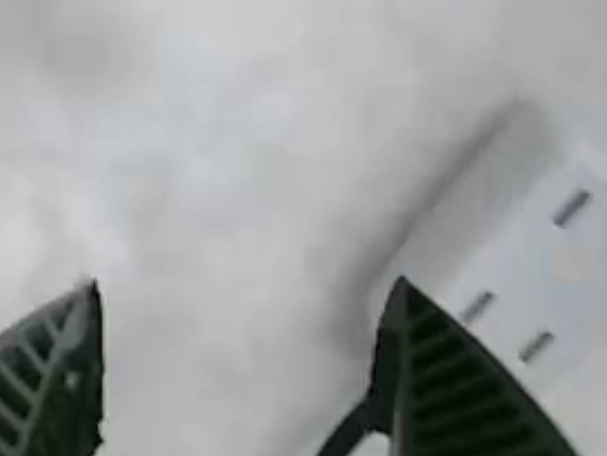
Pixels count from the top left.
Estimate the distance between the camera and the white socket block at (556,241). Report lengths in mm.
178
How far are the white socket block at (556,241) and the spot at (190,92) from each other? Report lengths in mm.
67
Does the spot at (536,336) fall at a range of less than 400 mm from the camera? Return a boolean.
true
